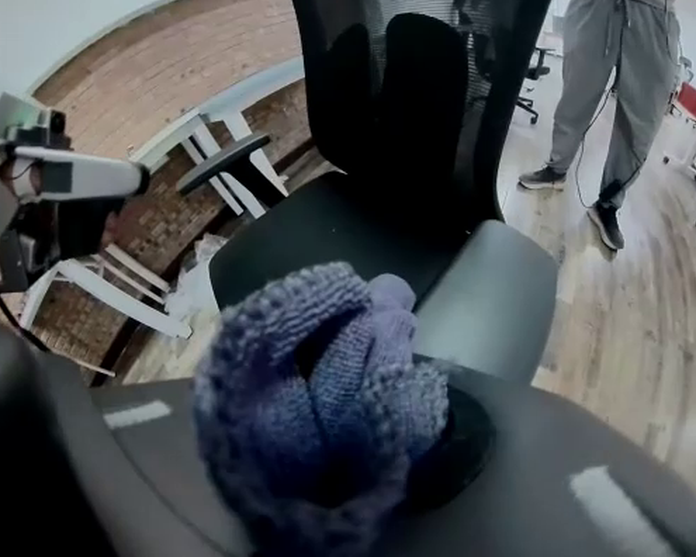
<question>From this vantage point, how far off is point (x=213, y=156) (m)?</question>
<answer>0.417 m</answer>
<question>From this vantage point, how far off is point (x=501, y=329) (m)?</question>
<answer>0.108 m</answer>
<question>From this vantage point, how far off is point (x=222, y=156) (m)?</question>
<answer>0.394 m</answer>
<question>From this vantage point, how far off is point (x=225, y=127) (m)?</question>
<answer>1.091 m</answer>
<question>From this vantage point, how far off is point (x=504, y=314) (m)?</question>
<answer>0.112 m</answer>
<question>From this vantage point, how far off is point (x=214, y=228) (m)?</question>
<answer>1.398 m</answer>
